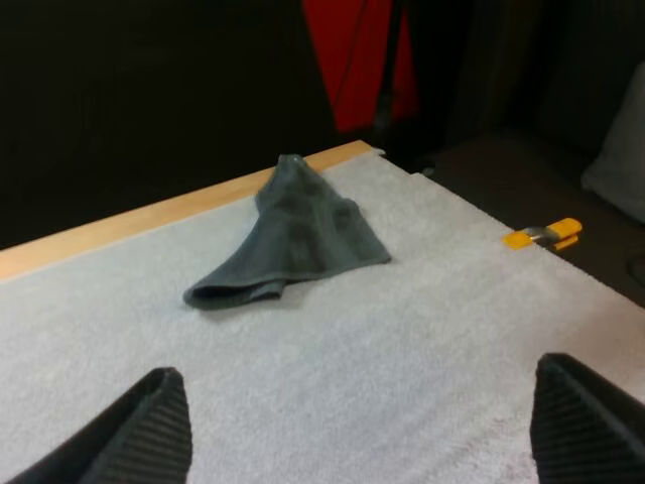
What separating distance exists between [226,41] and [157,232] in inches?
21.86

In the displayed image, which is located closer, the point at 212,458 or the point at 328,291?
the point at 212,458

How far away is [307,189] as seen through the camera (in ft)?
2.79

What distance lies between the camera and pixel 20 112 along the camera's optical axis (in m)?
1.03

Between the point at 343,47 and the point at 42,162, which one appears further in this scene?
the point at 343,47

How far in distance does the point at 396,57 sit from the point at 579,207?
0.53 m

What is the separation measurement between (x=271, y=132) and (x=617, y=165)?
2.447 ft

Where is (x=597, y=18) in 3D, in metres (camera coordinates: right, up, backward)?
(0.563, 0.505, -1.335)

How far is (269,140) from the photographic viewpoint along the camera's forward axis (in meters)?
1.36

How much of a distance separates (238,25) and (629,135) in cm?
82.0

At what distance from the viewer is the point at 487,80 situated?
147.6 centimetres

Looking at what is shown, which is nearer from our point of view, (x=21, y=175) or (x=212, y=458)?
(x=212, y=458)

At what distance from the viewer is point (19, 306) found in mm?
640

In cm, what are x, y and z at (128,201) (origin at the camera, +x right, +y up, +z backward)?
(-41.4, 10.3, -122.9)

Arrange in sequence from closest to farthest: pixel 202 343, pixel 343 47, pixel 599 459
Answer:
pixel 599 459 → pixel 202 343 → pixel 343 47

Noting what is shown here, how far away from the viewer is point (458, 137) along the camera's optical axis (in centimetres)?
162.6

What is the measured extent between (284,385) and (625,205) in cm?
100.8

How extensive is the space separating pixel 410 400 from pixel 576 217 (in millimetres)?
875

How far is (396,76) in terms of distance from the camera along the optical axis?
1.46 m

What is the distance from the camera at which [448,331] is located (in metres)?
0.66

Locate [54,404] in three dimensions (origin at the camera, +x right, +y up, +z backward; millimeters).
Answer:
(-248, -134, -546)

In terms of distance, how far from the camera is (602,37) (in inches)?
52.66

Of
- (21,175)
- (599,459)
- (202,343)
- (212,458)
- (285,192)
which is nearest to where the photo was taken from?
(599,459)
